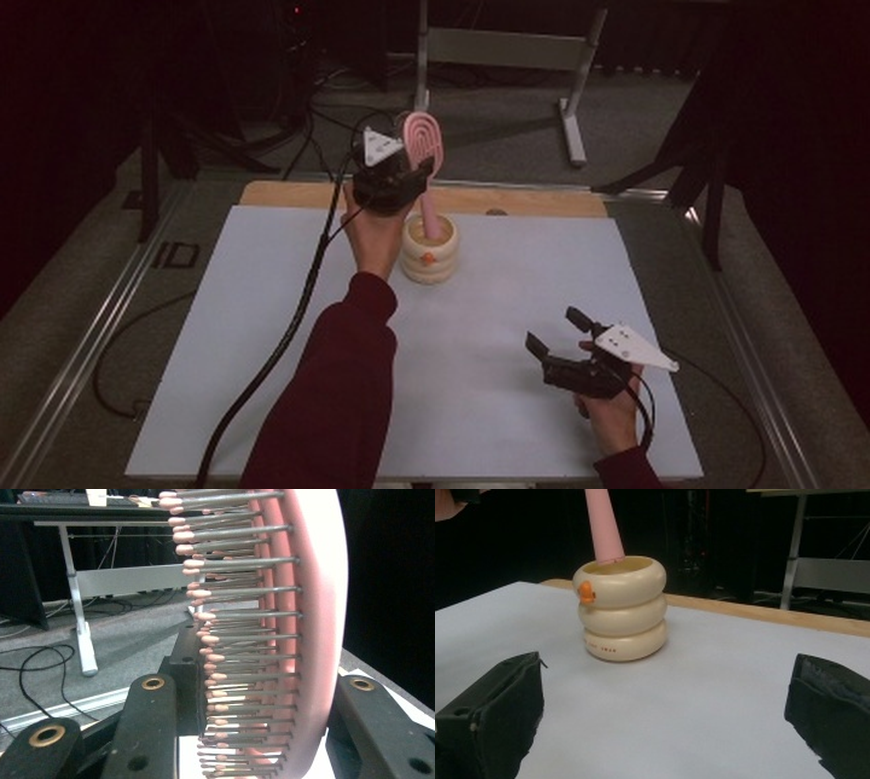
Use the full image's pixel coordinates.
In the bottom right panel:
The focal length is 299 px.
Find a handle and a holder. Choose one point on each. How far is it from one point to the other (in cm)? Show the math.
Handle: at (602, 526), depth ~ 30.7 cm
Holder: at (621, 612), depth ~ 30.4 cm
Gap in the image plane ~ 9.2 cm
Depth gap = 30.7 - 30.4 = 0.3 cm
Straight-line distance = sqrt(gap in the image plane**2 + depth gap**2) = sqrt(9.2**2 + 0.3**2) = 9.2 cm
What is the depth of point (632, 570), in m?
0.347
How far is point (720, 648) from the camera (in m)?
0.347
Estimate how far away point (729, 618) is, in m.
0.417
